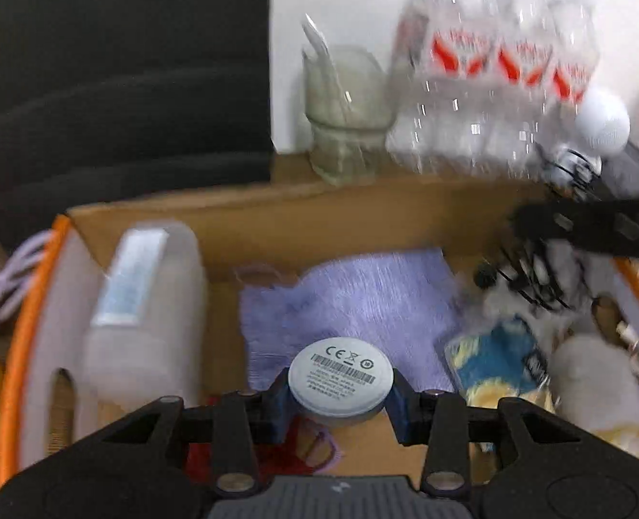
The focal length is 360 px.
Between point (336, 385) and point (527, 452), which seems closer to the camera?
point (527, 452)

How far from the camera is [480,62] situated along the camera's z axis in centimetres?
23.8

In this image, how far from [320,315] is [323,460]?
0.078 m

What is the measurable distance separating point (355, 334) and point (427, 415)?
3.89 inches

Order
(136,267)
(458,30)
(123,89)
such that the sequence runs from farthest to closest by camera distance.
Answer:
(458,30)
(123,89)
(136,267)

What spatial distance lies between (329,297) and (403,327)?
46 millimetres

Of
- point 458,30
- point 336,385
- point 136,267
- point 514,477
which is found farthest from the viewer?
point 458,30

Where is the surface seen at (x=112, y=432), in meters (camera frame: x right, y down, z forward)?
(-0.053, 0.042, 0.072)

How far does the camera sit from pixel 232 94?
18.8 centimetres

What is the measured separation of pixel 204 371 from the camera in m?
0.182

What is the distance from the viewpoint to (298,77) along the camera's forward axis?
0.294 m

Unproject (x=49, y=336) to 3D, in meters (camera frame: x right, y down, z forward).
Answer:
(-0.128, 0.032, 0.131)

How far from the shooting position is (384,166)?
12.95 inches

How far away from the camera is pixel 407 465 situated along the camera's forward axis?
15.6 cm

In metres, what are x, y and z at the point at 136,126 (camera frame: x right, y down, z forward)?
(-0.115, -0.085, 0.193)

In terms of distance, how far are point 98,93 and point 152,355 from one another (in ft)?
0.522

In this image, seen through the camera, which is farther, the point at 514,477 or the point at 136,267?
the point at 136,267

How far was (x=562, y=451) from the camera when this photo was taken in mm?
55

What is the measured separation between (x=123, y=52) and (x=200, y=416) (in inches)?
7.53

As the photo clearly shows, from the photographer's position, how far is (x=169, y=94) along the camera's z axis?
182 mm

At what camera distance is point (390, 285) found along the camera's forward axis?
8.57 inches

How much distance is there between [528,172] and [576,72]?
142 millimetres

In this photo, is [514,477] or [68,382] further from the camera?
[68,382]
